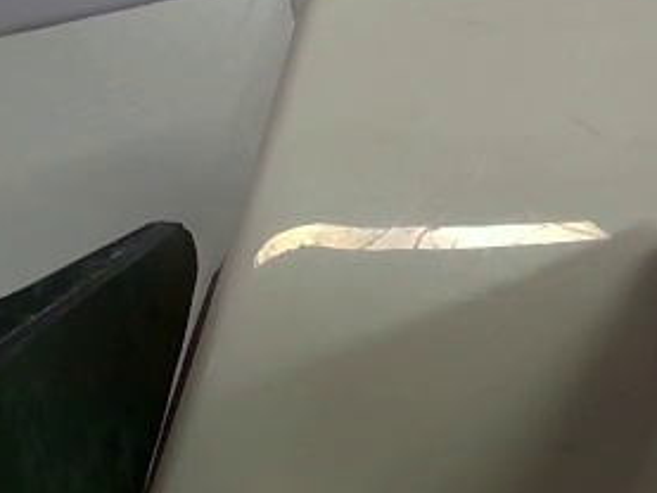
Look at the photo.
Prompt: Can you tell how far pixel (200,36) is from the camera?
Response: About 16.5 in

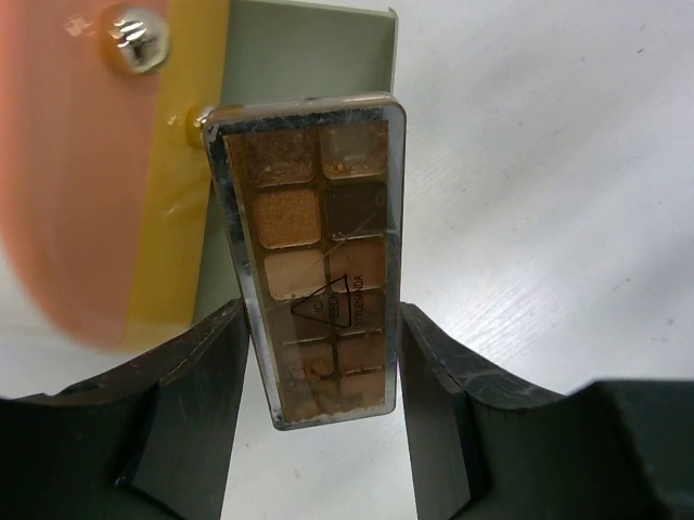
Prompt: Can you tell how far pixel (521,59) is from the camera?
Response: About 13.8 in

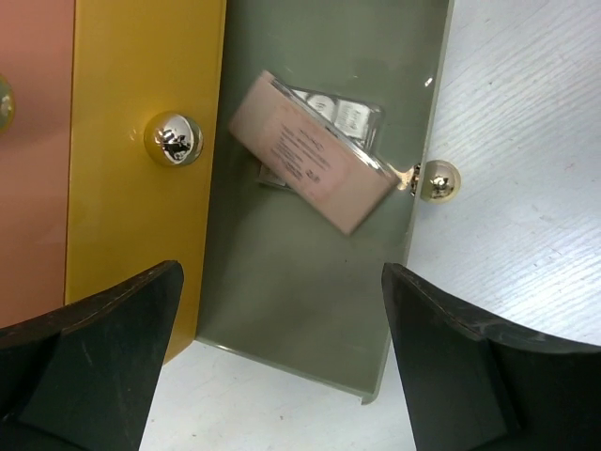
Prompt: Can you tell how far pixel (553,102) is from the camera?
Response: About 8.4 in

